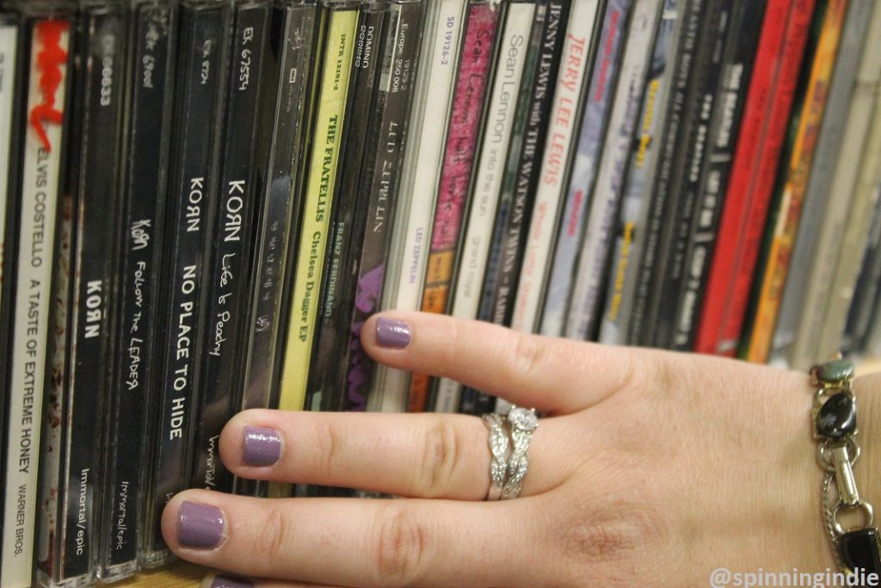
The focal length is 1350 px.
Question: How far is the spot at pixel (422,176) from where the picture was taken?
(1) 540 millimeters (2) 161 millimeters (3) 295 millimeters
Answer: (3) 295 millimeters

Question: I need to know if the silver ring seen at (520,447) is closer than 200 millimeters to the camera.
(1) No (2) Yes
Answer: (1) No

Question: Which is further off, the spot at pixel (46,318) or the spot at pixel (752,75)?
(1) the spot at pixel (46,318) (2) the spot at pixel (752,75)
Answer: (2) the spot at pixel (752,75)

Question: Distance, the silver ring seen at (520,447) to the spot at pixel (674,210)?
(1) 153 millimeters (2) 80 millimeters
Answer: (2) 80 millimeters

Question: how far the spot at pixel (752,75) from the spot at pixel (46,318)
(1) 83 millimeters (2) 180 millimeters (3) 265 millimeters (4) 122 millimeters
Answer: (2) 180 millimeters

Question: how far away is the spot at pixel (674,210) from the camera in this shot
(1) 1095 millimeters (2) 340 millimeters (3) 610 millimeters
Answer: (2) 340 millimeters

